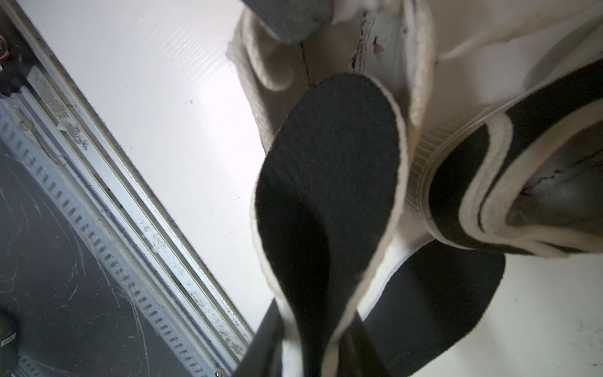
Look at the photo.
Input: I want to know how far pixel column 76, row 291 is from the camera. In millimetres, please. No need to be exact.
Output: Pixel column 76, row 291 sits 292 mm from the camera.
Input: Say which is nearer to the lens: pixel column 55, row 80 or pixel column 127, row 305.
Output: Comparing pixel column 55, row 80 with pixel column 127, row 305, the nearer to the camera is pixel column 55, row 80.
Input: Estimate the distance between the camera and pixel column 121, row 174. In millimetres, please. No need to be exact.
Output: The range from the camera to pixel column 121, row 174 is 226 mm.
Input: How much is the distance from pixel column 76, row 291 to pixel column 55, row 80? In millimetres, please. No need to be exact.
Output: Measured in 3D, the distance from pixel column 76, row 291 to pixel column 55, row 80 is 257 mm.
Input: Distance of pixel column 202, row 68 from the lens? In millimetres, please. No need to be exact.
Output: Pixel column 202, row 68 has a depth from the camera of 178 mm.
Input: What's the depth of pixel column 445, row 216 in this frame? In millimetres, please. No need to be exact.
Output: From the lens, pixel column 445, row 216 is about 115 mm away.
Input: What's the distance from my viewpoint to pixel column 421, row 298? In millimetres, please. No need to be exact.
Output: The scene depth at pixel column 421, row 298 is 187 mm.
